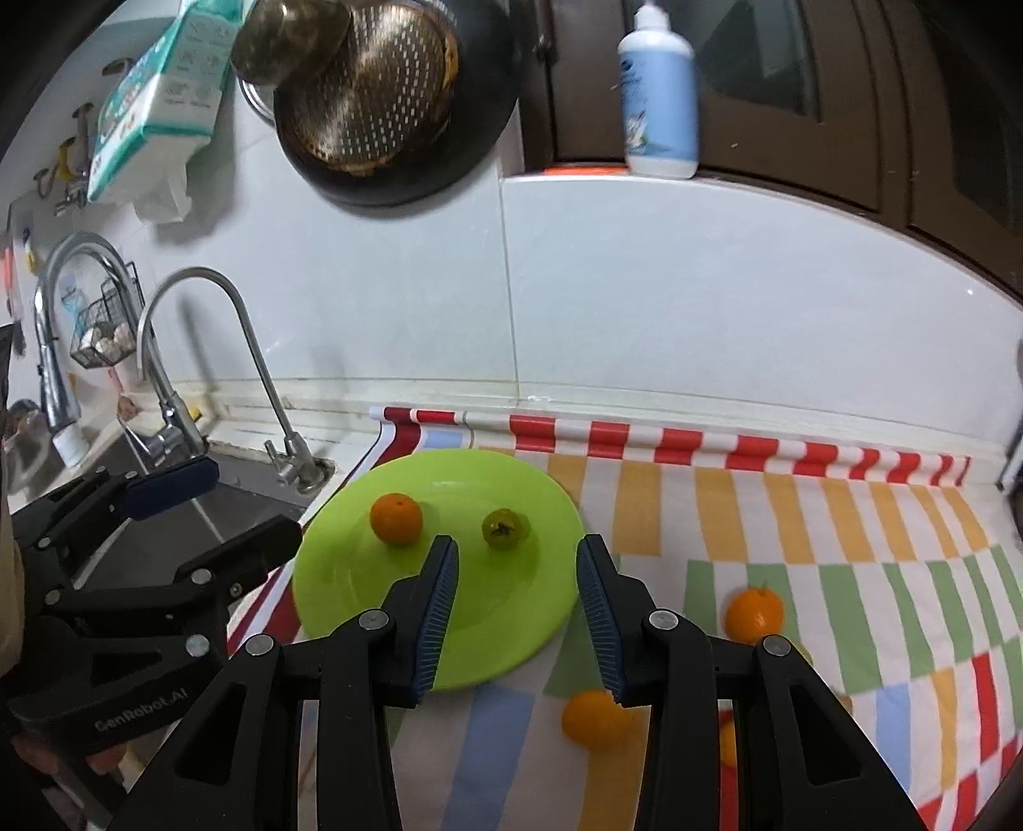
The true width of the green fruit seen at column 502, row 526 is 0.030 m.
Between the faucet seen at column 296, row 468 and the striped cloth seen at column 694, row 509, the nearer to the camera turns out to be the striped cloth.
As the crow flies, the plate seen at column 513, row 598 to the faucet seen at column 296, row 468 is 0.260 m.
